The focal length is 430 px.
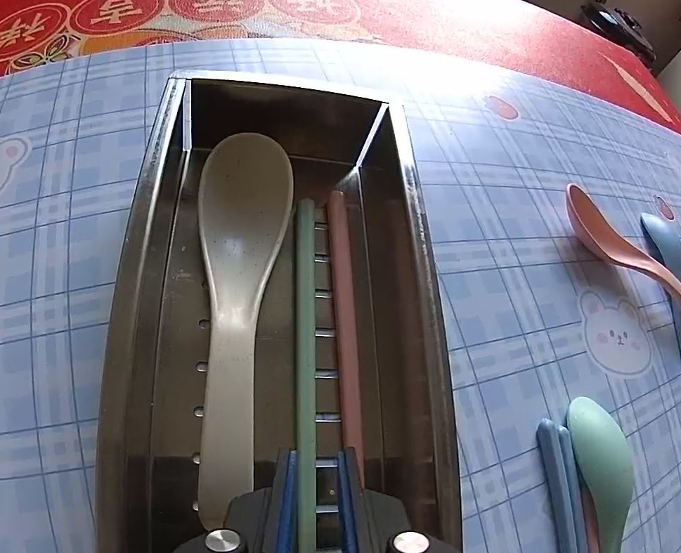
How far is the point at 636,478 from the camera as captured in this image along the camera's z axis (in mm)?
170

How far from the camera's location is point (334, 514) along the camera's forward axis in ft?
0.42

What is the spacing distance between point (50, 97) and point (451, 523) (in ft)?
0.87

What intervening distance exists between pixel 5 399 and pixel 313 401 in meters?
0.11

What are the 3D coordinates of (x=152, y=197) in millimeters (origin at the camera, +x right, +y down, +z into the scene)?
(-57, -26, 123)

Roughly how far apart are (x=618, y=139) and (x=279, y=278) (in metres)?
0.36

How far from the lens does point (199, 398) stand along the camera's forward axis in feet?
0.45

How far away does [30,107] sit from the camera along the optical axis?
178 millimetres

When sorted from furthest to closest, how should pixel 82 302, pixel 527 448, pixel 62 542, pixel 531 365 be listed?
pixel 531 365 > pixel 527 448 > pixel 82 302 > pixel 62 542

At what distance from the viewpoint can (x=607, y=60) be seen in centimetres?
46.0

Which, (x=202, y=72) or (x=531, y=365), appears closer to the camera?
(x=202, y=72)

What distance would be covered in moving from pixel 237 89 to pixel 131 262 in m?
0.09

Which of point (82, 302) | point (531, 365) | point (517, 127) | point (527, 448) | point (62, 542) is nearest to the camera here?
point (62, 542)

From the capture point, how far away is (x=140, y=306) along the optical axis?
110 millimetres

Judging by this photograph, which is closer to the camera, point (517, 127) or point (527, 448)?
point (527, 448)

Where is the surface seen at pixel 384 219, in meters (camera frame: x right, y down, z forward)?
(0.017, -0.022, 0.165)

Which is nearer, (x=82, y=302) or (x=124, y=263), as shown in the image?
(x=124, y=263)

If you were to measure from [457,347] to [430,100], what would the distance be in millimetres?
162

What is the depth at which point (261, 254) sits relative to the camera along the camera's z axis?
155mm

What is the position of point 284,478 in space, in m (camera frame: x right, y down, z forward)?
(-0.013, 0.049, 0.097)

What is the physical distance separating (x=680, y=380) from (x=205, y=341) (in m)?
0.28

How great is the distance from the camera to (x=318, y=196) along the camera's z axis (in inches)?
7.47

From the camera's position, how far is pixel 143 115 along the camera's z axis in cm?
19.1
